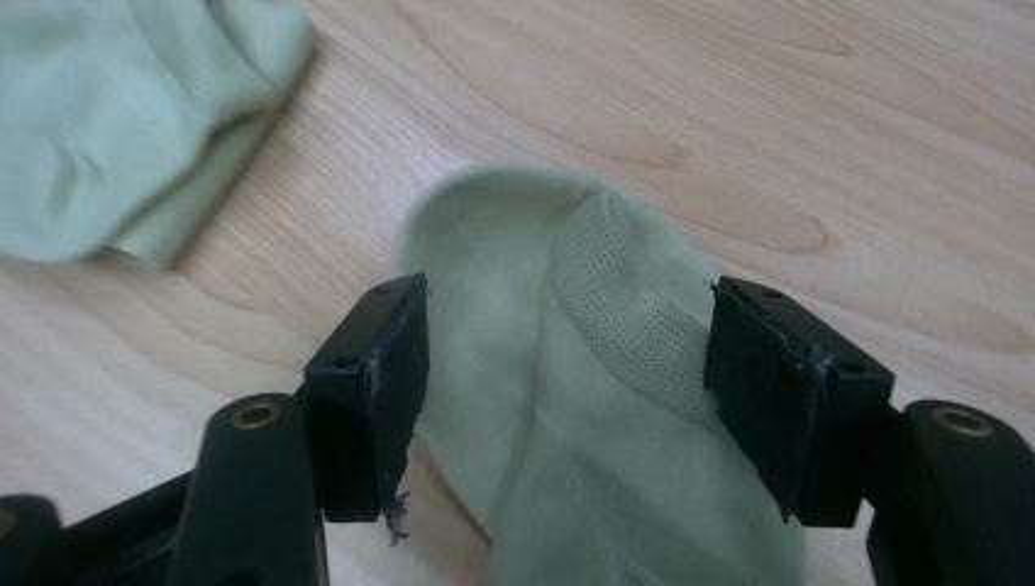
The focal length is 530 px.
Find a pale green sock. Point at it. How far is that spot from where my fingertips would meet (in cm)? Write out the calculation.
Where the fingertips would meet: at (558, 323), depth ≈ 11.2 cm
Pale green sock: at (599, 470), depth ≈ 9.3 cm
Ahead = object depth − fingertip depth = 9.3 − 11.2 = -1.9 cm
Right of the fingertips ≈ 0.6 cm
Down from the fingertips ≈ 2.4 cm
Total distance = √(ahead² + right² + down²) = √((-1.9)² + 0.6² + 2.4²) = 3.1 cm
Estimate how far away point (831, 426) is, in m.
0.068
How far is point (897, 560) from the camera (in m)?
0.062
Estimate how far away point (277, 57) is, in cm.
14.4
